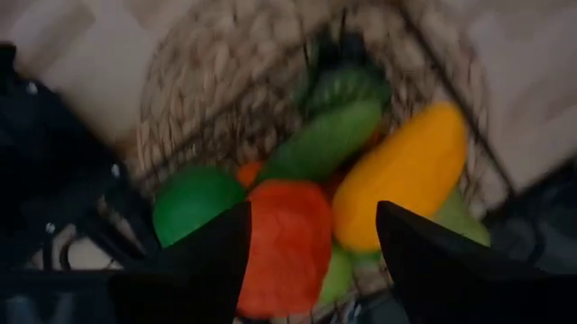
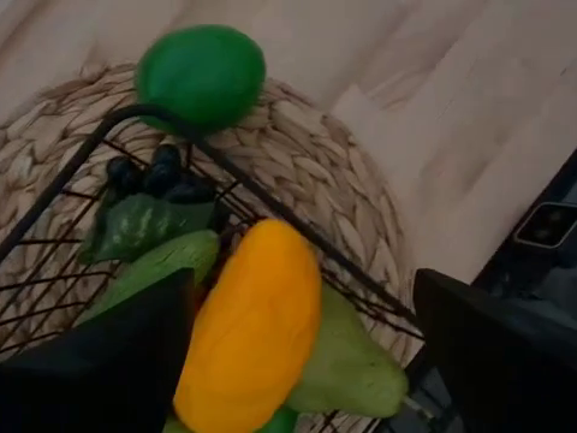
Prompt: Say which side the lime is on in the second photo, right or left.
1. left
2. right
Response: 1.

